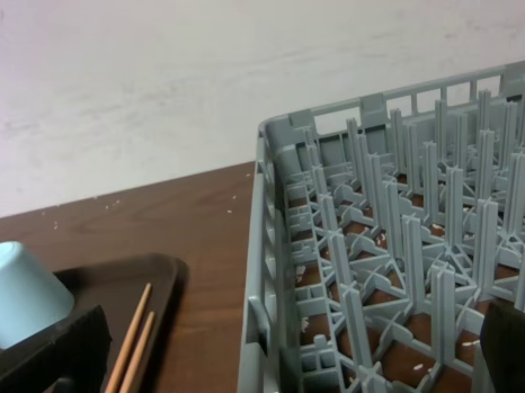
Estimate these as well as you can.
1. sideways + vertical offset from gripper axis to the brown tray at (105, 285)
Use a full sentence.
The gripper should go 214 mm to the left and 182 mm down.
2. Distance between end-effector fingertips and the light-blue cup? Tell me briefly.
353 mm from the fingertips.
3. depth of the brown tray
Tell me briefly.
Estimated at 404 mm.
